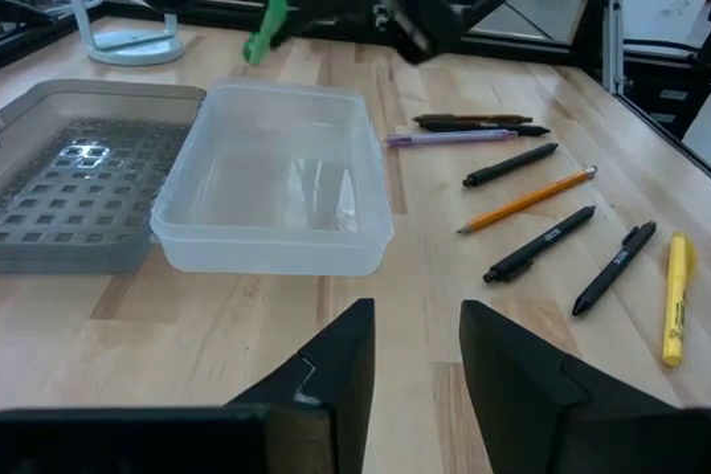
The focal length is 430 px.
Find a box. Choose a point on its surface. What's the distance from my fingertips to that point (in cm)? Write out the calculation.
Where the fingertips would meet: at (419, 317), depth ≈ 11.0 cm
Box: at (277, 179), depth ≈ 34.4 cm
Ahead = object depth − fingertip depth = 34.4 − 11.0 = 23.4 cm
Right of the fingertips ≈ -9.2 cm
Down from the fingertips ≈ -7.0 cm
Total distance = √(ahead² + right² + down²) = √(23.4² + (-9.2)² + (-7.0)²) = 26.1 cm
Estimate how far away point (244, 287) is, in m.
0.259
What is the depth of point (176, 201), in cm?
26.3
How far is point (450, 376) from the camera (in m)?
0.229
